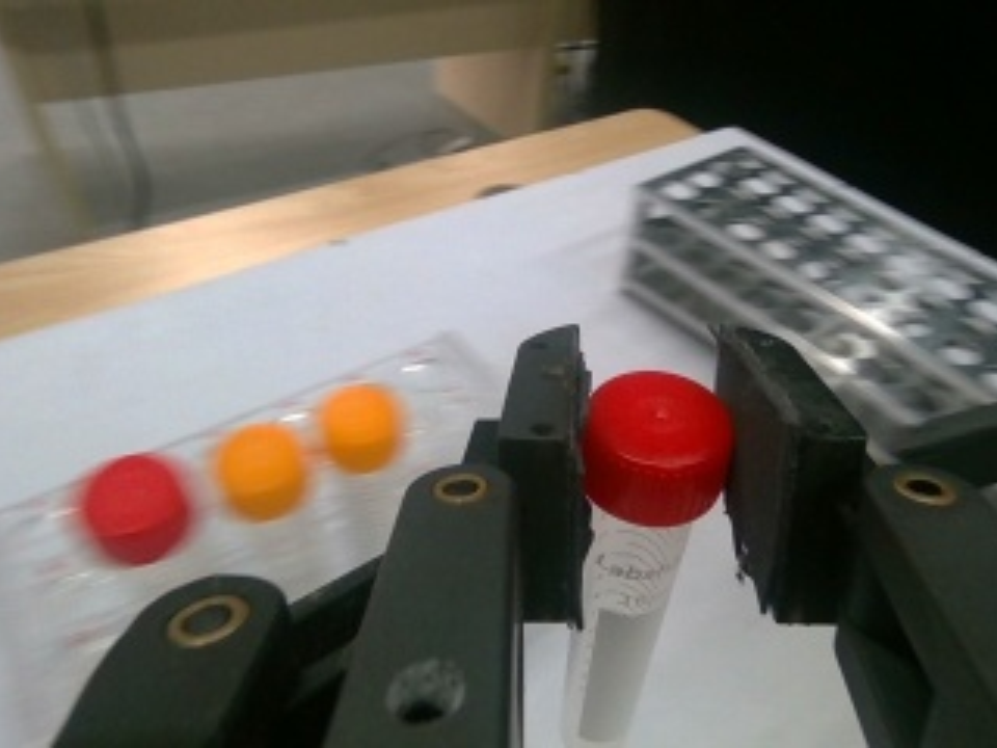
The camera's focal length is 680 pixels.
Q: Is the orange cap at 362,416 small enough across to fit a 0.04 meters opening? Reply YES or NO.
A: YES
